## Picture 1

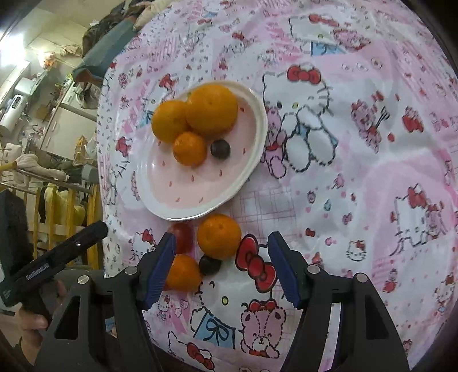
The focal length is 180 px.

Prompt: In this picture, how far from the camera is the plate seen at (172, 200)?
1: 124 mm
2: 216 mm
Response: 2: 216 mm

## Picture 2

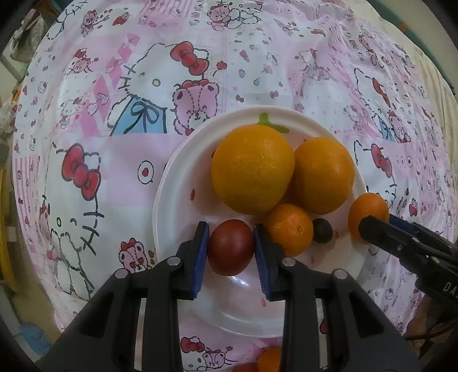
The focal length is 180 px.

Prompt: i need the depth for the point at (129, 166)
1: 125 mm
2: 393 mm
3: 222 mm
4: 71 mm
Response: 1: 125 mm

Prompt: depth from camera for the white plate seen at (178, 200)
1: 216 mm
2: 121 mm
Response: 2: 121 mm

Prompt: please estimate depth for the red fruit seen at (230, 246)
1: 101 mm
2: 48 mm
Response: 1: 101 mm

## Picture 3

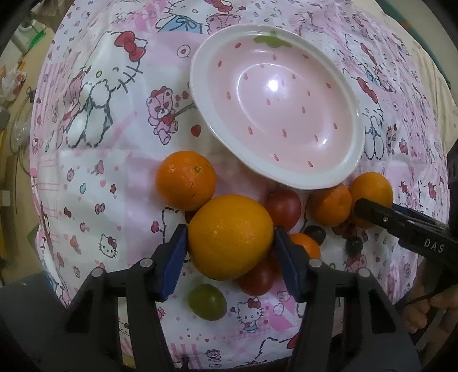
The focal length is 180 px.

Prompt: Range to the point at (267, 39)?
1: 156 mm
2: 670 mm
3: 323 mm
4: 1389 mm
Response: 1: 156 mm

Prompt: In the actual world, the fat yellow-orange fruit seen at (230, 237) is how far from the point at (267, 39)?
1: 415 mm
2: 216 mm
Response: 2: 216 mm

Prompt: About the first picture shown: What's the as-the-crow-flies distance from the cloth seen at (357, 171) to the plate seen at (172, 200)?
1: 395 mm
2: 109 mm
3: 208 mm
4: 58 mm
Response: 3: 208 mm

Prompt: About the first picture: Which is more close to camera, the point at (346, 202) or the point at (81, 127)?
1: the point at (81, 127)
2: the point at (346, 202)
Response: 2: the point at (346, 202)

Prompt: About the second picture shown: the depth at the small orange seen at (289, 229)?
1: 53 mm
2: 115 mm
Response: 2: 115 mm

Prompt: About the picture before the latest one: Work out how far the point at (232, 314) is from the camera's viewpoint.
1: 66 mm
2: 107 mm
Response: 2: 107 mm

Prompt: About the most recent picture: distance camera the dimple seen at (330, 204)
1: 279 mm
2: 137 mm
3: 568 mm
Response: 2: 137 mm

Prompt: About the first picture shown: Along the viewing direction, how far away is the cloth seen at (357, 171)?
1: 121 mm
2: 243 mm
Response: 1: 121 mm

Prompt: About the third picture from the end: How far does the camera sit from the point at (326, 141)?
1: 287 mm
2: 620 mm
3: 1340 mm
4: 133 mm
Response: 4: 133 mm

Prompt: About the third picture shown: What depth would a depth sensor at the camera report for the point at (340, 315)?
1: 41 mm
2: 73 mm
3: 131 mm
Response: 3: 131 mm

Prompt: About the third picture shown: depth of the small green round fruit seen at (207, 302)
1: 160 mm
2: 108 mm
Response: 2: 108 mm

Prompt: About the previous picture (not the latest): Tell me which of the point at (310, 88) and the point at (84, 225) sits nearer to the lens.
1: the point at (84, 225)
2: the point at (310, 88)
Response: 1: the point at (84, 225)

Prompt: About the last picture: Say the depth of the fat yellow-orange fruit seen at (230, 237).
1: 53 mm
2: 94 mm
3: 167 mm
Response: 2: 94 mm

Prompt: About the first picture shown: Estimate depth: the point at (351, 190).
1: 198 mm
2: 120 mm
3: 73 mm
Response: 2: 120 mm

